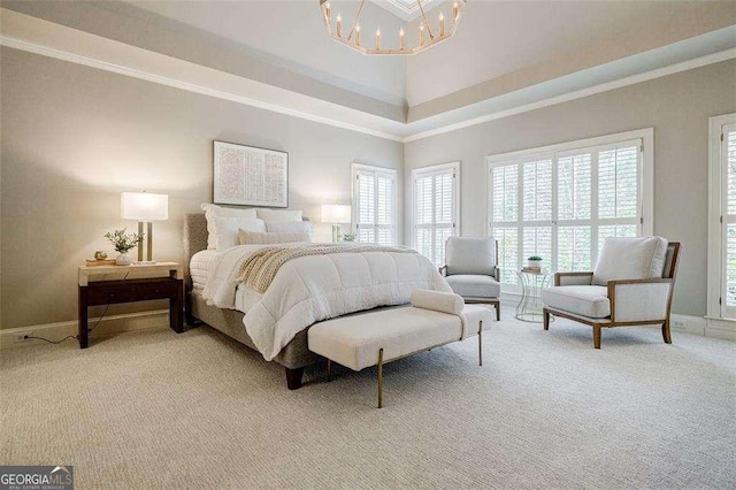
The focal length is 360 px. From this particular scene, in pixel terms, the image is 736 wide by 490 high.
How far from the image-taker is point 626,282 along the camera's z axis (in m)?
3.26

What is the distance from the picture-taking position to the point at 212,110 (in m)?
4.53

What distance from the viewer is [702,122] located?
370 centimetres

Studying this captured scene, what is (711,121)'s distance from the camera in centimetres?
363

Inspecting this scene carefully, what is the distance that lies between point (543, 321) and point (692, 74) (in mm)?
2976

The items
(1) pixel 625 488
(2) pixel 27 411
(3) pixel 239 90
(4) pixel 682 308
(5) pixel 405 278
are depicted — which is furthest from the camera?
(3) pixel 239 90

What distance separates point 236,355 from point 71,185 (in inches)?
96.7

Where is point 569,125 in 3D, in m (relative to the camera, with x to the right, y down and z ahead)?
(2.59, -1.53, 4.67)

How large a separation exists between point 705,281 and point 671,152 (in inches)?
54.7

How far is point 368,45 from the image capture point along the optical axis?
507 centimetres

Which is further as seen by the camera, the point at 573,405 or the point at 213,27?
the point at 213,27

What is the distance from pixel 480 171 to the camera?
18.4 ft

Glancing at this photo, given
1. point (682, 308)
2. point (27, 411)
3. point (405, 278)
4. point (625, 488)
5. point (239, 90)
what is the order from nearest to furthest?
point (625, 488), point (27, 411), point (405, 278), point (682, 308), point (239, 90)

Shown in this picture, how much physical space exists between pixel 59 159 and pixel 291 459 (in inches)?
148

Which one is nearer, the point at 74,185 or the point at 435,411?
the point at 435,411

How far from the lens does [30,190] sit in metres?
3.41

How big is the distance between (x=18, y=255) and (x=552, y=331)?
5.24 m

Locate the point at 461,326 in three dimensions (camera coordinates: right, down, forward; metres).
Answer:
(0.66, 0.57, 2.57)

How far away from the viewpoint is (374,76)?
17.7ft

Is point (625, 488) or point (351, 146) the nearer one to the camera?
point (625, 488)

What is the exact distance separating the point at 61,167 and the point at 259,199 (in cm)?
205

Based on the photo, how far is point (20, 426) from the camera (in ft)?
6.18

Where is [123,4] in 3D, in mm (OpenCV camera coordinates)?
(-2327, -2294, 3467)
